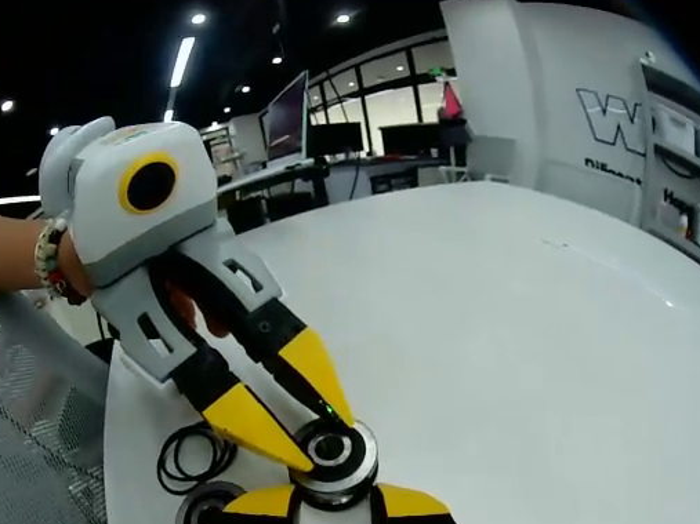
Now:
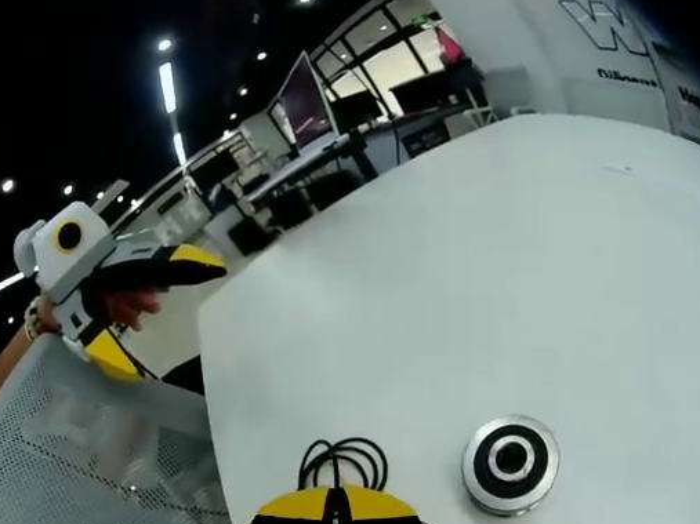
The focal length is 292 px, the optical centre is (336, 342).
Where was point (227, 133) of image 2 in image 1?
[215, 124]
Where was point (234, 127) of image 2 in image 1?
[223, 121]
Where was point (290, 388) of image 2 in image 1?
hidden
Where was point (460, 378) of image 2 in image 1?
hidden
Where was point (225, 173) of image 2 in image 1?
hidden
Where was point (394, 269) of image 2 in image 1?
[301, 288]
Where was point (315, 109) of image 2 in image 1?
[294, 128]
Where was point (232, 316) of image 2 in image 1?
hidden
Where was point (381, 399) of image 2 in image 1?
hidden
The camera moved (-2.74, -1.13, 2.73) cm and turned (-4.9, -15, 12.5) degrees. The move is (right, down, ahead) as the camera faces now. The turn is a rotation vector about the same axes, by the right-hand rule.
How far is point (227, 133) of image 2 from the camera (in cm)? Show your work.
Same point in image 1: (215, 124)
Lens distortion: too large to triangulate
Depth by eye ≈ 402.4 cm
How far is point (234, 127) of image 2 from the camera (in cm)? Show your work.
Same point in image 1: (223, 121)
Lens distortion: too large to triangulate
Depth by eye ≈ 399.0 cm
